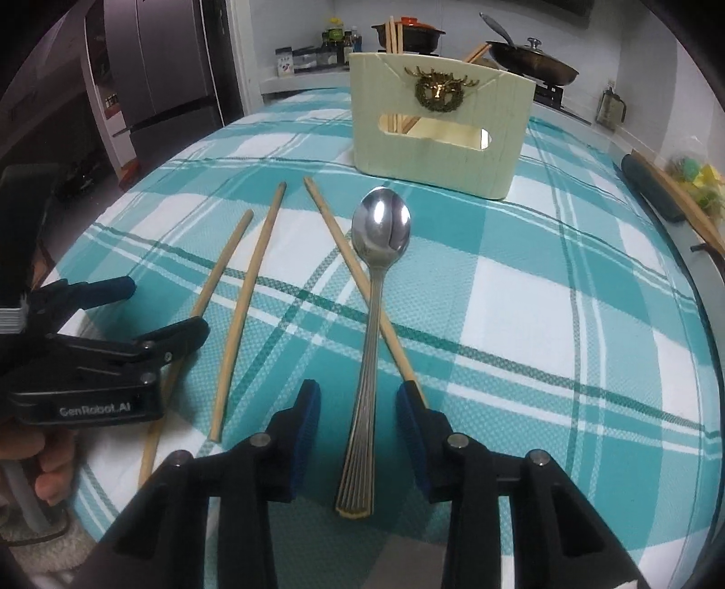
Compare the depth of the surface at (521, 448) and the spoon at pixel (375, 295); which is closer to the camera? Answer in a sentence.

Pretty sure it's the surface at (521, 448).

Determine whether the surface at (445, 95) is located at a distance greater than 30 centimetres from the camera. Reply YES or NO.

NO

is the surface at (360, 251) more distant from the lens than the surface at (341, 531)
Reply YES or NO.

YES

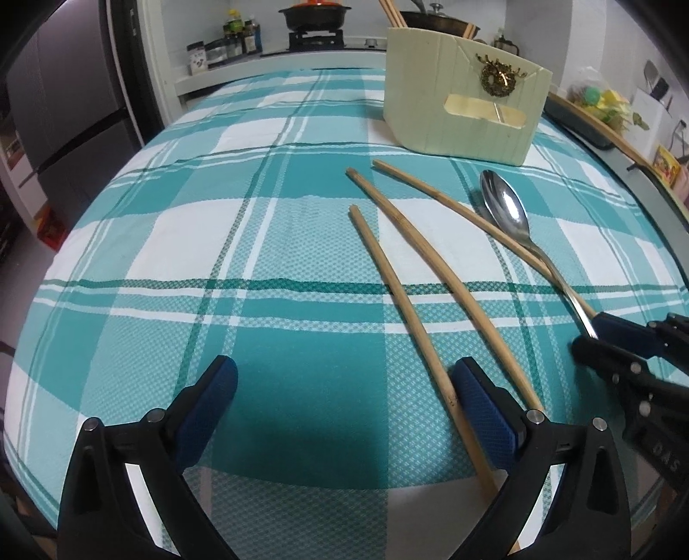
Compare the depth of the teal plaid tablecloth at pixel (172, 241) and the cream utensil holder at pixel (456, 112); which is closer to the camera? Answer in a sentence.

Pretty sure it's the teal plaid tablecloth.

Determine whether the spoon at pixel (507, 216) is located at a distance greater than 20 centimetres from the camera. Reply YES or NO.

NO

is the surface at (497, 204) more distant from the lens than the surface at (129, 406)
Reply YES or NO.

YES

